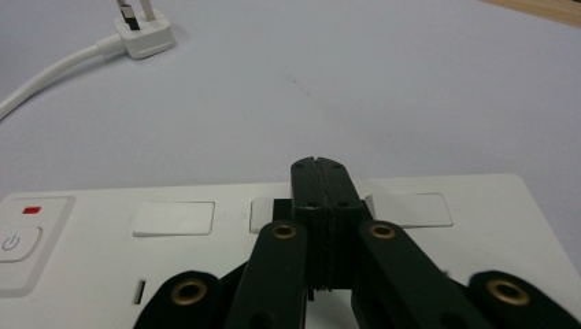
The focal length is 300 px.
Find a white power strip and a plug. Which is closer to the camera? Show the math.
White power strip: pixel (91, 250), depth ≈ 10.7 cm
Plug: pixel (144, 30), depth ≈ 21.3 cm
Comparison: 10.7 < 21.3
Answer: white power strip
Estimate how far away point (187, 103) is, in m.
0.188
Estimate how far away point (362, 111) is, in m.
0.176
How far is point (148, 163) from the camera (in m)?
0.160
